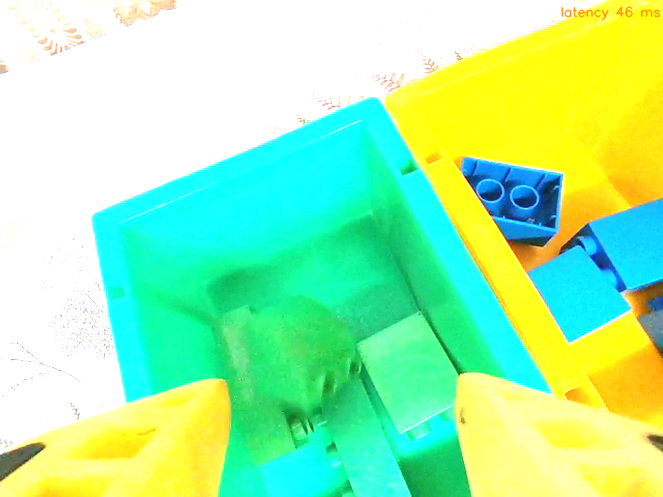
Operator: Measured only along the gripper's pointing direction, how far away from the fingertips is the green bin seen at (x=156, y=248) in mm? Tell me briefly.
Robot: Around 79 mm to go.
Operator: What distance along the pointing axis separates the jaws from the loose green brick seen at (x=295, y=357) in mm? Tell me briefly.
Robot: Looks like 53 mm.
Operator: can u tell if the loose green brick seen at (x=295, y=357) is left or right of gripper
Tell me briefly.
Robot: Left.
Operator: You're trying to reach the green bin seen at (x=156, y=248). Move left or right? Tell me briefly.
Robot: Easy: left.
